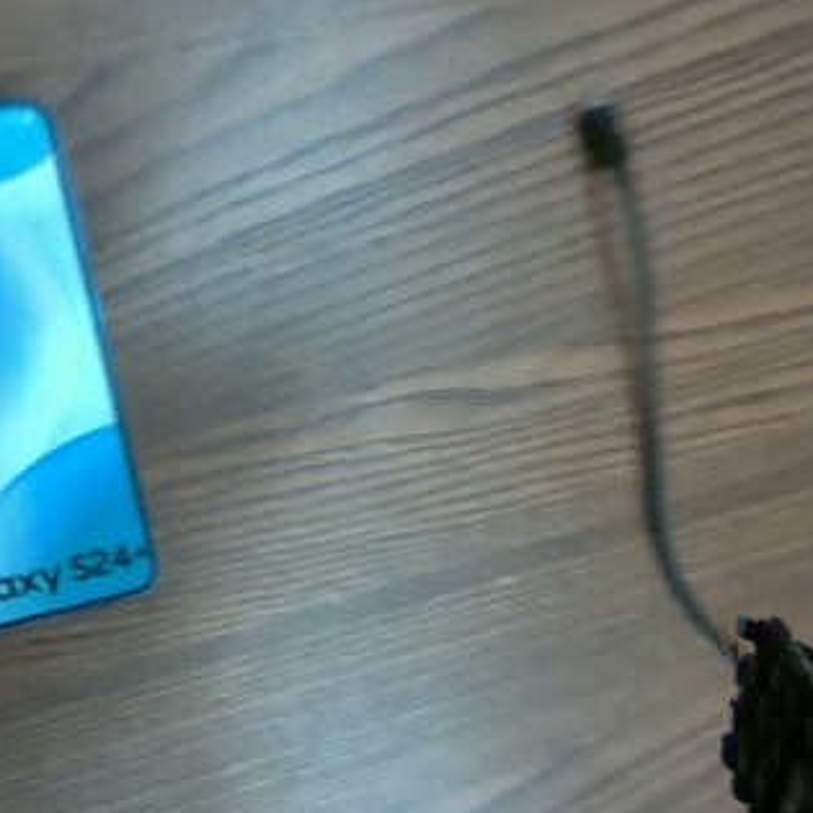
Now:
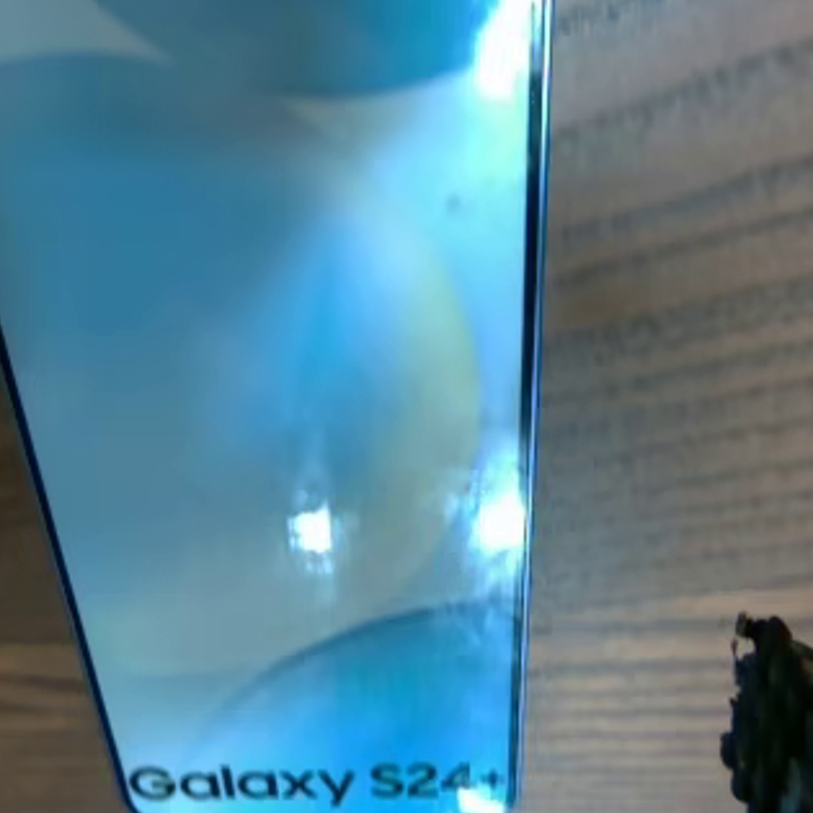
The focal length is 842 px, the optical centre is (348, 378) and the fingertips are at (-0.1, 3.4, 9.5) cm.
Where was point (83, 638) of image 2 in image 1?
out of view
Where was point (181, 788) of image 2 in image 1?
out of view
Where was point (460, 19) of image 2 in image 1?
[23, 150]
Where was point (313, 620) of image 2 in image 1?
[16, 459]
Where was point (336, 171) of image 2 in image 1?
out of view
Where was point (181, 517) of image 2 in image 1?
out of view
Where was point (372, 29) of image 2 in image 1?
out of view
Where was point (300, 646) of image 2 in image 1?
[13, 476]
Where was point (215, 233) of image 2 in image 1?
out of view
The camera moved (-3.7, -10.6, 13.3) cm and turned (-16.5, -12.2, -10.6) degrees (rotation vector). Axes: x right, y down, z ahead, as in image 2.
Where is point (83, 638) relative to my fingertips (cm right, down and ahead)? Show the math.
Same point in image 1: out of view, so can't triangulate
Depth: about 14.1 cm
Right of the camera = (x - centre x) * depth / focal length = (83 - 348) * 14.1 / 842 = -4.4 cm
Down from the camera = (y - centre y) * depth / focal length = (638 - 378) * 14.1 / 842 = 4.4 cm
Offset = (right, down, depth) - fingertips = (-4.4, 4.4, 14.1) - (-0.1, 3.4, 9.5) = (-4.3, 1.0, 4.6) cm
Between the fingers? no
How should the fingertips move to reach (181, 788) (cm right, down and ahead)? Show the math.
Same point in image 1: out of view, so can't triangulate
Depth: about 15.6 cm
Right of the camera = (x - centre x) * depth / focal length = (181 - 348) * 15.6 / 842 = -3.1 cm
Down from the camera = (y - centre y) * depth / focal length = (788 - 378) * 15.6 / 842 = 7.6 cm
Offset = (right, down, depth) - fingertips = (-3.1, 7.6, 15.6) - (-0.1, 3.4, 9.5) = (-3.0, 4.2, 6.1) cm
Between the fingers? no
